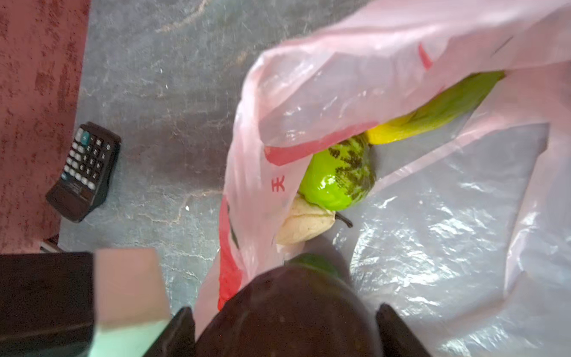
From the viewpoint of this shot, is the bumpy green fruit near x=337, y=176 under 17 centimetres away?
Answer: No.
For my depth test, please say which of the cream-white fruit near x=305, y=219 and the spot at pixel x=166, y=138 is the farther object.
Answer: The spot at pixel x=166, y=138.
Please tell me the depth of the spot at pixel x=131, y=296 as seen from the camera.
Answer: 8.9 centimetres.
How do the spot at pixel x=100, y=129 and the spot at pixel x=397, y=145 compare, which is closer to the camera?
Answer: The spot at pixel x=397, y=145.
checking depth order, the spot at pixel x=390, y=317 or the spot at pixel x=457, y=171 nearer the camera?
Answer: The spot at pixel x=390, y=317.
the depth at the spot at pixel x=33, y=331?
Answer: 7.0 centimetres.
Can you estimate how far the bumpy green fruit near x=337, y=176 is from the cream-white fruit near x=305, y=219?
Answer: 6.1 centimetres.
